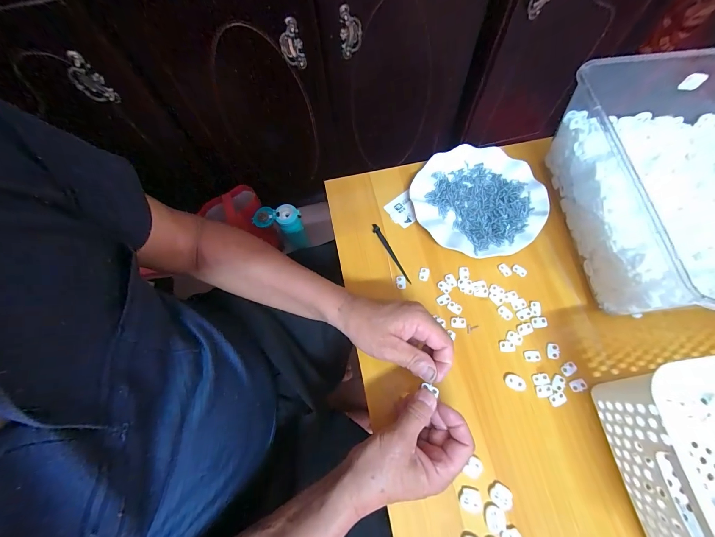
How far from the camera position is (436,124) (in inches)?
32.78

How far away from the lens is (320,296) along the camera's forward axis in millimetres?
340

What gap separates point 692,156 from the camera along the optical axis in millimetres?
407

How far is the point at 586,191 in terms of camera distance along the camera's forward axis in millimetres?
377

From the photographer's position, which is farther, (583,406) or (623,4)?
(623,4)

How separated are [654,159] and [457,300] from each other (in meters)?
0.32

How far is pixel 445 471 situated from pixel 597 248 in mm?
310

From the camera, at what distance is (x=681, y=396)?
0.34 m

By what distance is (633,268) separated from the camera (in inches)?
12.54

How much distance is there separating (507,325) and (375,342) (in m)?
0.19

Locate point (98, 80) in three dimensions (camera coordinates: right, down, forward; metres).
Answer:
(-0.427, -0.309, 0.497)

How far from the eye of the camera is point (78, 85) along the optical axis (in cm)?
49.6

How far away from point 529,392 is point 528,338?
0.06 metres

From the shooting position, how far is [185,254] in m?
0.35

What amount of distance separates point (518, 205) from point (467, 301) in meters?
0.16

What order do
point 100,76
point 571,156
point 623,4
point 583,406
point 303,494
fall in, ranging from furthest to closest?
point 623,4
point 100,76
point 571,156
point 583,406
point 303,494

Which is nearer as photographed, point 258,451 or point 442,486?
point 442,486

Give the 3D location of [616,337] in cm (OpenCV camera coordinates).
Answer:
(32.3, 8.6, 37.6)

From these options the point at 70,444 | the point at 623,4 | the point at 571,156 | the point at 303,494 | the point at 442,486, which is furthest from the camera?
the point at 623,4

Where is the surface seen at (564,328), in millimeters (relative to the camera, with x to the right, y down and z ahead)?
(265, 77, 385)

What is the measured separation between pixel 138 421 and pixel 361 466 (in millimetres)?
188

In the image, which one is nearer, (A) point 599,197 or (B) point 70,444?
(B) point 70,444

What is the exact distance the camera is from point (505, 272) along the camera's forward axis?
41.4 cm
